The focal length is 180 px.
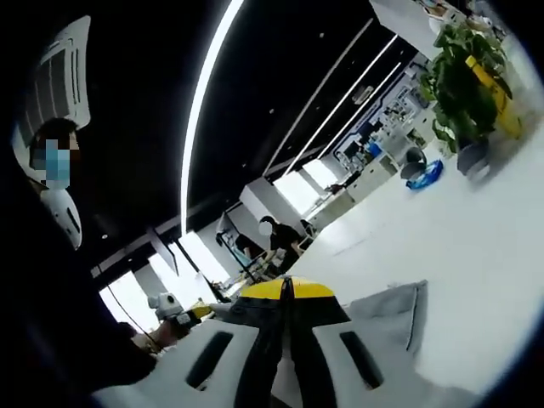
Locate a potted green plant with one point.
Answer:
(461,83)

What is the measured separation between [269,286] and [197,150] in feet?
10.357

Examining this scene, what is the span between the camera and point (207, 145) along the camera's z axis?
9.364ft

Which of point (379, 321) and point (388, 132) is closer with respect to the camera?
point (379, 321)

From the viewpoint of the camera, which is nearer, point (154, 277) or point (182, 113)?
point (182, 113)

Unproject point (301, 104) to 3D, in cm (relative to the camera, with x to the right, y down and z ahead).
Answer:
(42.3, -209.7, 367.6)

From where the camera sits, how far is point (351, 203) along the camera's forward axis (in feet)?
10.570

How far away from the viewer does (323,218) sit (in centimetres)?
354.0

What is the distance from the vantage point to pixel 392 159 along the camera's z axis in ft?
7.679

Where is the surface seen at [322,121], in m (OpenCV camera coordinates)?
(1.192, -2.285, 4.941)

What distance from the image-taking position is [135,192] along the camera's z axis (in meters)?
2.353

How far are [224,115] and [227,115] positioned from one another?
5.5cm

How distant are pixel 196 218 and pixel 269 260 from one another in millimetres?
2978

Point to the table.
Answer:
[476, 246]

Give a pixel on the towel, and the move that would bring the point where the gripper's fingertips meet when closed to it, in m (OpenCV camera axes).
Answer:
[389,309], offset (0.172, 0.137, 0.095)

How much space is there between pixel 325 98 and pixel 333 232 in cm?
415.2

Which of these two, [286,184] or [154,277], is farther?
[286,184]

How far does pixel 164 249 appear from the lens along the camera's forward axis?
945 millimetres

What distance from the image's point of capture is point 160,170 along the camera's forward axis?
2.494 metres

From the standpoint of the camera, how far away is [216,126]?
8.619 ft
